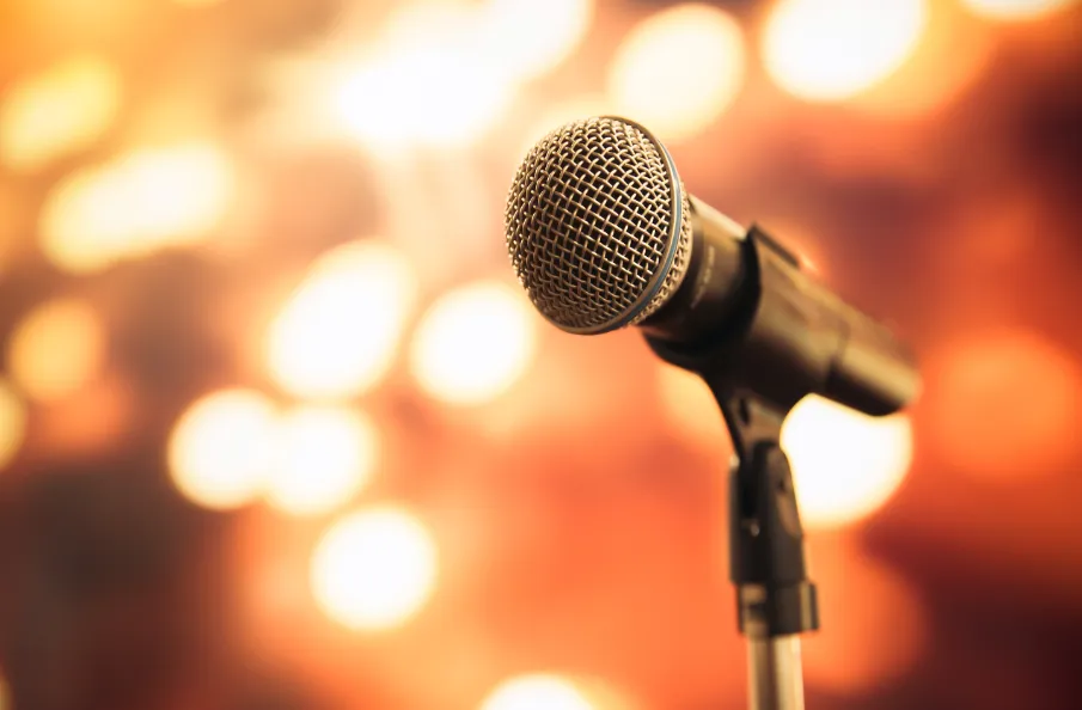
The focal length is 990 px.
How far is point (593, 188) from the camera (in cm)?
22.1
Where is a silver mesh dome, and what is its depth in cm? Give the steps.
Pixel: (598, 226)
Endpoints: (593, 118), (600, 331)
Size in the image = √((600 − 593)² + (331 − 118)²) = 213 px
Real size ≈ 4.8 cm
Distance from the camera = focal length × real size / size in the image = 990 × 4.8 / 213 = 22.3 cm
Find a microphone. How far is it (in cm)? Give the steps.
Pixel: (688, 275)
Endpoints: (515, 175), (910, 401)
Size in the image = √((910 − 515)² + (401 − 175)²) = 455 px
Real size ≈ 10.9 cm
Distance from the camera = focal length × real size / size in the image = 990 × 10.9 / 455 = 23.7 cm
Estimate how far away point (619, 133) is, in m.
0.23
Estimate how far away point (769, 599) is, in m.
0.25
